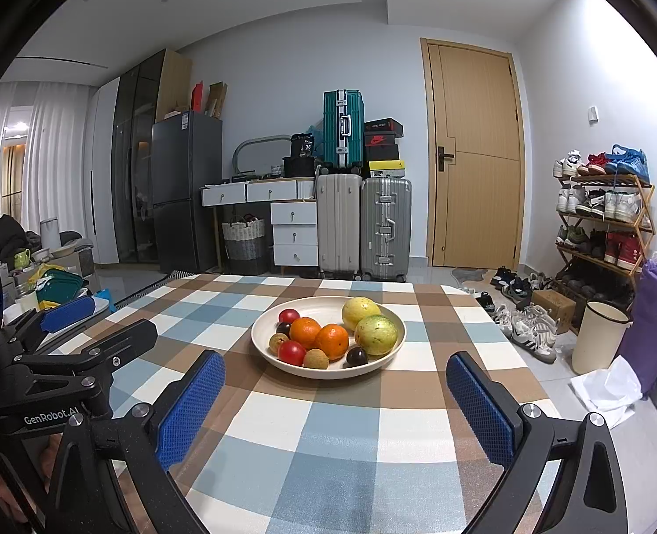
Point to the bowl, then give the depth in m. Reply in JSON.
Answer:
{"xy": [323, 372], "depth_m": 0.244}

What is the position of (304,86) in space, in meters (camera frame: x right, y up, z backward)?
(-0.220, 1.613, -2.019)

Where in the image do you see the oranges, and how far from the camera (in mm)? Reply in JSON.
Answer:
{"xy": [306, 331], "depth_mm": 311}

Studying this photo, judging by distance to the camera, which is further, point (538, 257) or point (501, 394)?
point (538, 257)

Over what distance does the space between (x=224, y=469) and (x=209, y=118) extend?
257.4cm

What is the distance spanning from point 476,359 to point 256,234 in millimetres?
1913

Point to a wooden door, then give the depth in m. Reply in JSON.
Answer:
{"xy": [475, 159], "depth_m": 1.960}

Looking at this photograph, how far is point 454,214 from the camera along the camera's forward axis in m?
2.131

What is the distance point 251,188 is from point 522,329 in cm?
190.9

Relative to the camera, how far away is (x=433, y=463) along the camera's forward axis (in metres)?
0.154

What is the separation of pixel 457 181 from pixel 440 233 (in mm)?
488

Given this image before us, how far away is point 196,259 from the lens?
2077mm

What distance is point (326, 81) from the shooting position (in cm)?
197.7

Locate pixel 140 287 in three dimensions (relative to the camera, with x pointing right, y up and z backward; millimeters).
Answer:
(-1594, -149, -1872)

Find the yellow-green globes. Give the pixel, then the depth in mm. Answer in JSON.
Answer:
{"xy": [376, 335], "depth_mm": 284}

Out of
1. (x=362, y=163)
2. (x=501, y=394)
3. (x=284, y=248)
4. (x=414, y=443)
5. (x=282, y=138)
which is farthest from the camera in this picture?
(x=282, y=138)

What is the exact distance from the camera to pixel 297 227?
6.266 ft

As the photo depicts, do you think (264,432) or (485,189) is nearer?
(264,432)

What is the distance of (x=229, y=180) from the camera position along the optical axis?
1.989m

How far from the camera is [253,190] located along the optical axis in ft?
6.149

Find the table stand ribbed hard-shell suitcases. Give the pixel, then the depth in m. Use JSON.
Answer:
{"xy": [385, 229], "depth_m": 1.769}

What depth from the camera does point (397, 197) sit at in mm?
1701
